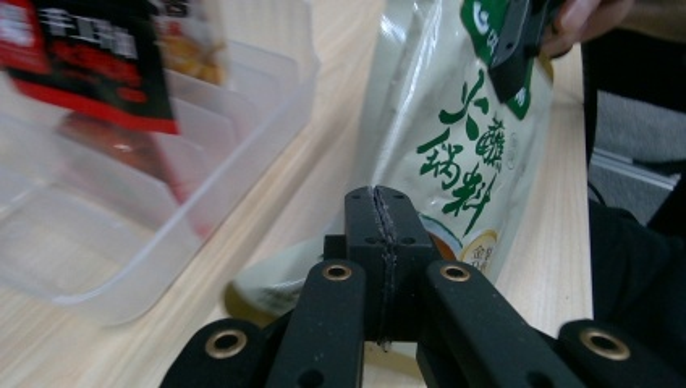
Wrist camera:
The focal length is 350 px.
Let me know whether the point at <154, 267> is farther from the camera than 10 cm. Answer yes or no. Yes
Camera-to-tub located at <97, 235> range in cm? 21.5
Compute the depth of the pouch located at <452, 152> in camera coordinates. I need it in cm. 14.6
